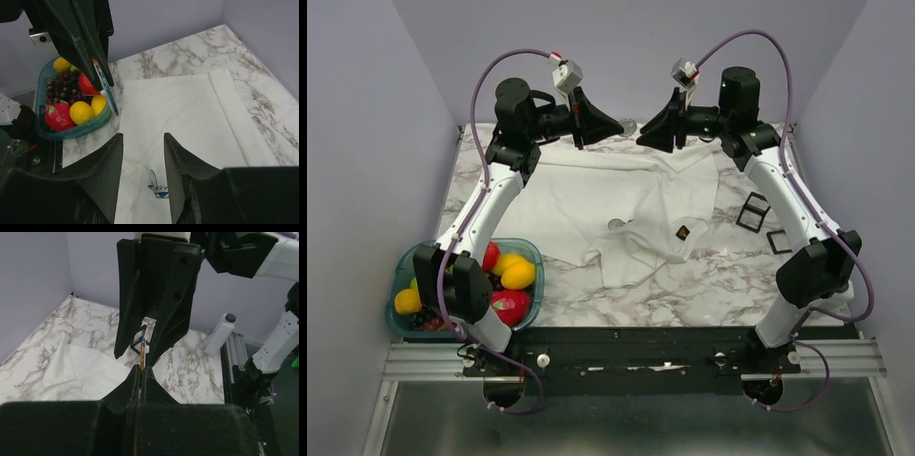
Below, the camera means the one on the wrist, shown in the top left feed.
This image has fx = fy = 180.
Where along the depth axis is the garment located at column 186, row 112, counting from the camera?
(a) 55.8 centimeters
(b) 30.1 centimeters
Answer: (a)
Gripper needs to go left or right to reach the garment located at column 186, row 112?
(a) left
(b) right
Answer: (b)
